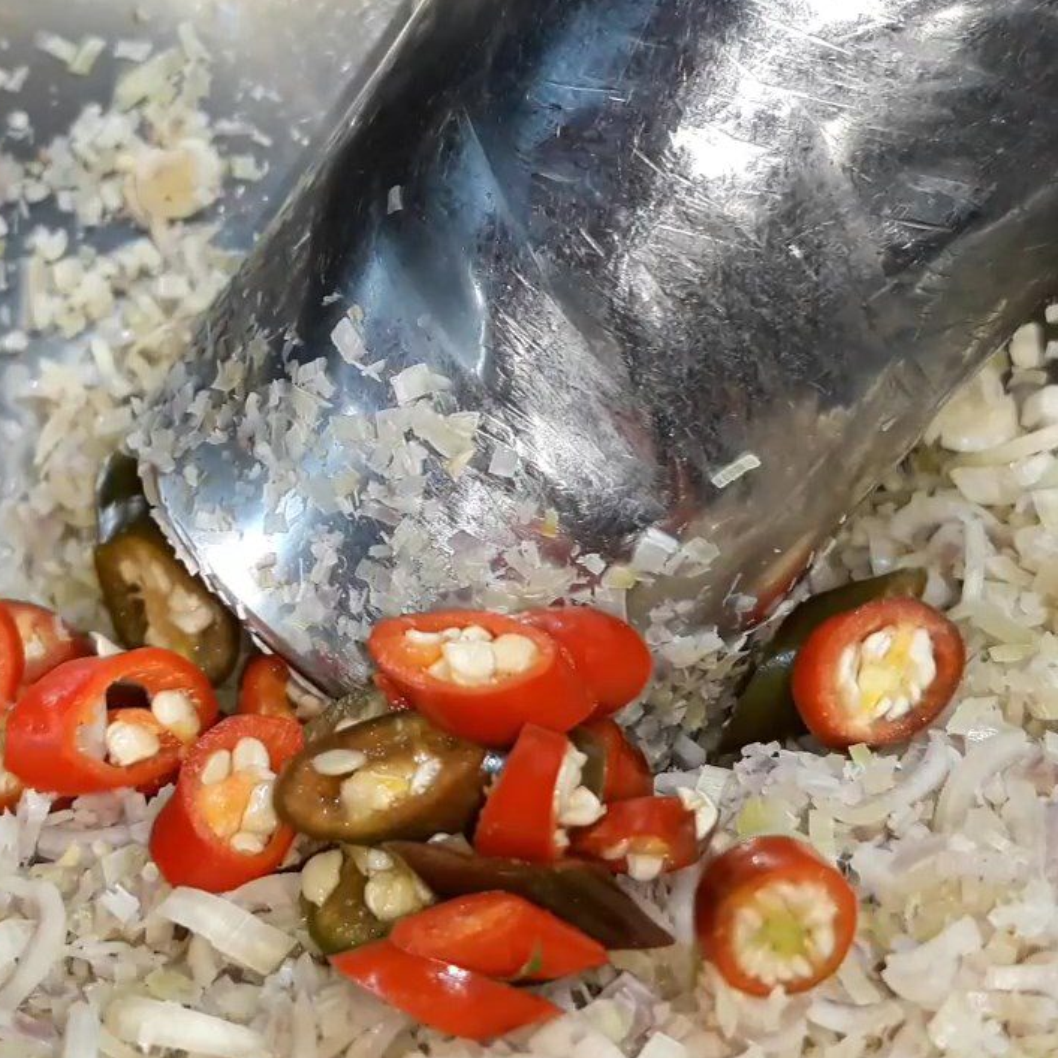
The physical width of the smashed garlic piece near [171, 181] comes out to 0.4 in.
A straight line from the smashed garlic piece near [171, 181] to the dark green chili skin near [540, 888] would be 4.6 in long.
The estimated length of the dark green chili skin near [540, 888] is 1.2 in.
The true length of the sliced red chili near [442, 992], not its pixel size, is 0.9 in.
